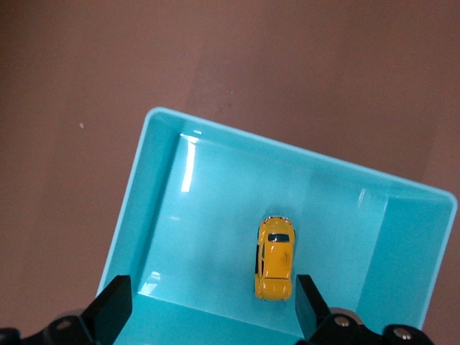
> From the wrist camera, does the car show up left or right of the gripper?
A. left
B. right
B. right
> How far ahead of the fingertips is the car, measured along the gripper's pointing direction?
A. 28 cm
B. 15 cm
B. 15 cm
